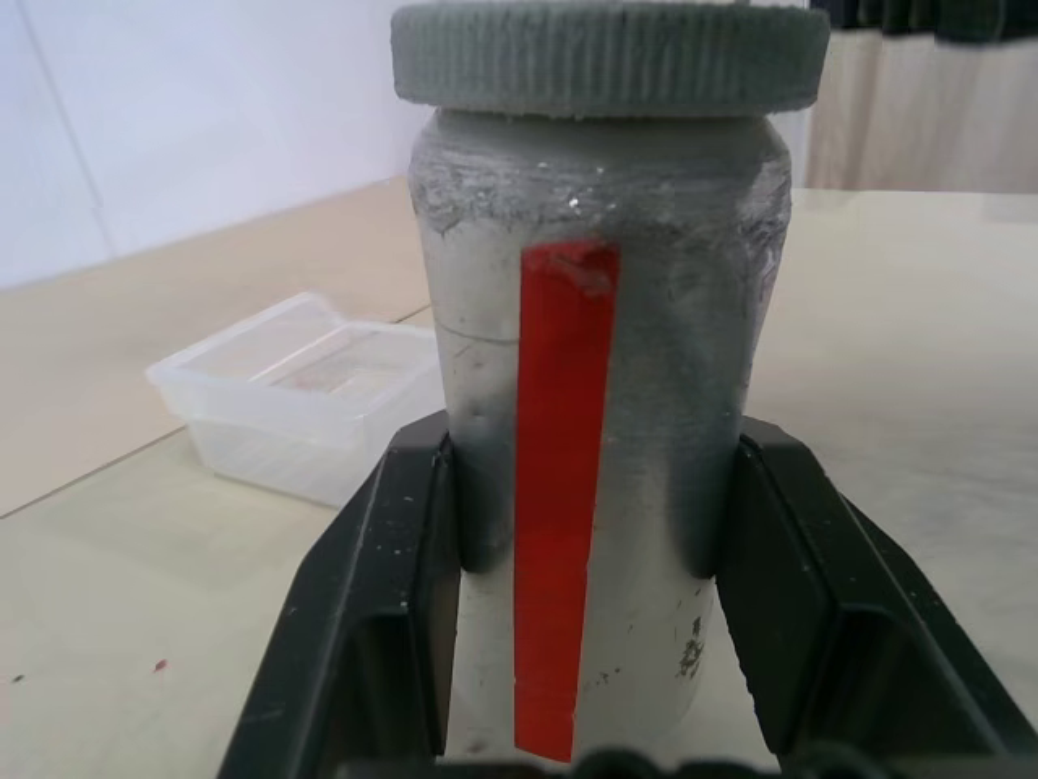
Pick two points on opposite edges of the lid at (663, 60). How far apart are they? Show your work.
Real span ≈ 4.2 cm
Endpoints: (393, 60), (823, 60)
Span in pixels = 823 - 393 = 430 px
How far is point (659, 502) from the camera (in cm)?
7.4
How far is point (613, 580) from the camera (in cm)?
7.8
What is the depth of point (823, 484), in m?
0.074
